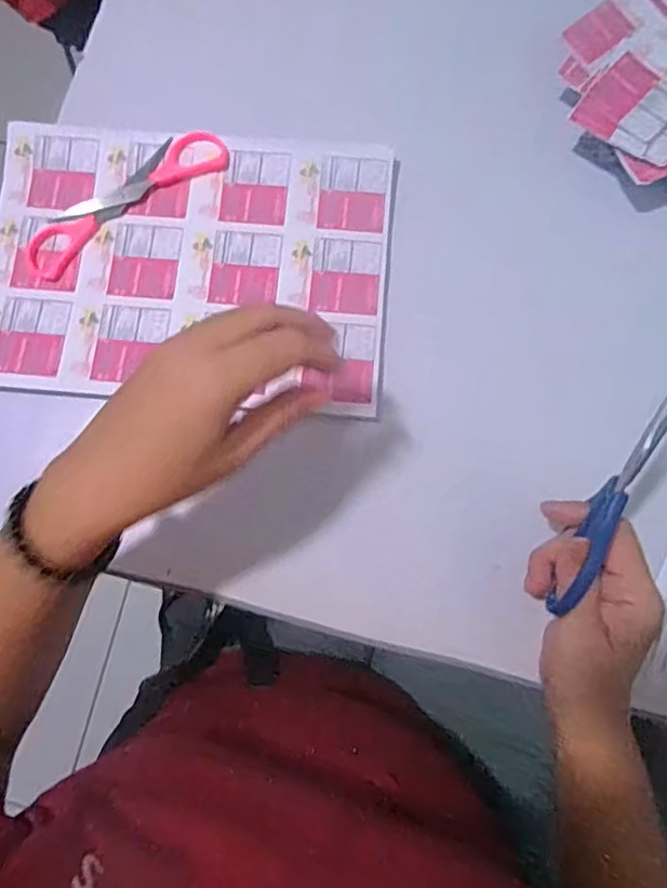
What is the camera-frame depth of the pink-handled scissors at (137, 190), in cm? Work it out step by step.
Edge pixels: (28, 270), (223, 141)
True span across the view ≈ 17.7 cm
Span in pixels = √((223 − 28)² + (270 − 141)²) = 234 px
Focal length ≈ 630 px
Distance = focal length × true span ÷ span in pixels = 630 × 17.7 ÷ 234 = 47.7 cm
